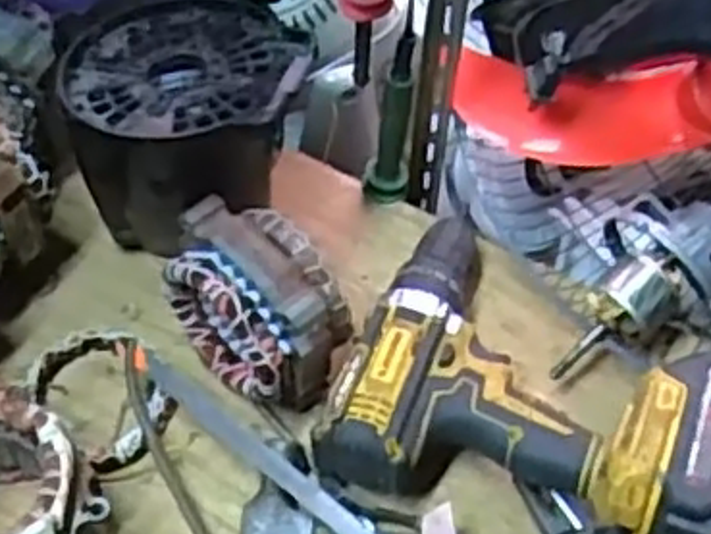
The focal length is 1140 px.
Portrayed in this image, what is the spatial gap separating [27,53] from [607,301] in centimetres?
38.0

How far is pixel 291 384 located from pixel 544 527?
16.4 centimetres

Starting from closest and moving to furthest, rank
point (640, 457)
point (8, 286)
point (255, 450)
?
point (640, 457)
point (255, 450)
point (8, 286)

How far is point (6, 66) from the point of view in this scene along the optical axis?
2.266ft

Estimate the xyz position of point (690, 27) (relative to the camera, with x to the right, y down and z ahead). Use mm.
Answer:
(194, -138, 663)

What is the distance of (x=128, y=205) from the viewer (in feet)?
2.31

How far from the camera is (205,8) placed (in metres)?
0.68

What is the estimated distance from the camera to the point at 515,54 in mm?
744

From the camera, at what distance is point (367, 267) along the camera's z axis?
2.432ft

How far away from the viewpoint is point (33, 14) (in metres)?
0.71

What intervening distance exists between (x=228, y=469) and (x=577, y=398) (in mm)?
215

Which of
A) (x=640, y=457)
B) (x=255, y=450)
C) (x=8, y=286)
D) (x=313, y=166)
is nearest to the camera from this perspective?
(x=640, y=457)

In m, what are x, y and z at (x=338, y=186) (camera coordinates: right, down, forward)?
(-0.012, -0.055, 0.777)

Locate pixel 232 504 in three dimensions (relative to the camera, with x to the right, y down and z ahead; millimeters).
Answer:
(-71, 136, 652)

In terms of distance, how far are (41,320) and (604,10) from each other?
1.312 ft

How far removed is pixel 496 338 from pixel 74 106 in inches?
11.33

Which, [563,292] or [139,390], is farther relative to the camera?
[563,292]

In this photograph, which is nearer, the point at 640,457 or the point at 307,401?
the point at 640,457

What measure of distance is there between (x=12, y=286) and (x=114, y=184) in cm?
9.5

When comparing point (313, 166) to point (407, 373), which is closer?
point (407, 373)

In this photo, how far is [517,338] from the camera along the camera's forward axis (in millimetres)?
709

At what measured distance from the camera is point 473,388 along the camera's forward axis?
63.5cm

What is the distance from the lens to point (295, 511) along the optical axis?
623 mm
